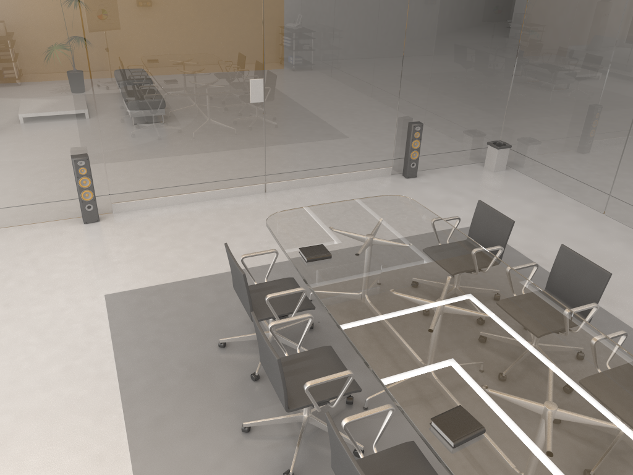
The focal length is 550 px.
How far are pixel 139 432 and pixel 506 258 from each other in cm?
364

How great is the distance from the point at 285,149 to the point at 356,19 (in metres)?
1.62

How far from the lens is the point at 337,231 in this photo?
409 centimetres

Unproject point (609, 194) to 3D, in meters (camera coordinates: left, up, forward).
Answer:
(-3.27, 0.48, 6.13)

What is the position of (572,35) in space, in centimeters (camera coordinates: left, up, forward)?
(-291, 230, 625)

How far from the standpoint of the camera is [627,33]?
5.63m

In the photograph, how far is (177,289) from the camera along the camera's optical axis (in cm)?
461

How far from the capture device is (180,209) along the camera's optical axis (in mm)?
5983

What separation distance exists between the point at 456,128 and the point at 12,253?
5.34m

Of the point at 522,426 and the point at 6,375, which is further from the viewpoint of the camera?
the point at 6,375

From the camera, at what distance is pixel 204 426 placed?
3324mm

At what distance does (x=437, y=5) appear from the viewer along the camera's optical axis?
20.6 ft

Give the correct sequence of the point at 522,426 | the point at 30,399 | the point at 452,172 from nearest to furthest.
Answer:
the point at 522,426 → the point at 30,399 → the point at 452,172

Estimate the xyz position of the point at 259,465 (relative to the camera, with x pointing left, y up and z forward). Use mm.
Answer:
(322, -1284, 3089)

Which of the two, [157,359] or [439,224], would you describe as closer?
[157,359]

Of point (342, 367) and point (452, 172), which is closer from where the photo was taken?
point (342, 367)

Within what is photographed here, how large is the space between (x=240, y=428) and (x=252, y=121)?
143 inches

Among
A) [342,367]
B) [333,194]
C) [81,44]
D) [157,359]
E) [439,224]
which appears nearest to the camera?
[342,367]

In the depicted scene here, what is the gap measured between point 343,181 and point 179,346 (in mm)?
3489

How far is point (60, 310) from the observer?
431cm

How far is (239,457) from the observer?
3128mm

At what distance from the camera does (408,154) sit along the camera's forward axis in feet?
22.5

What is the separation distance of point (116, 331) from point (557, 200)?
16.9ft
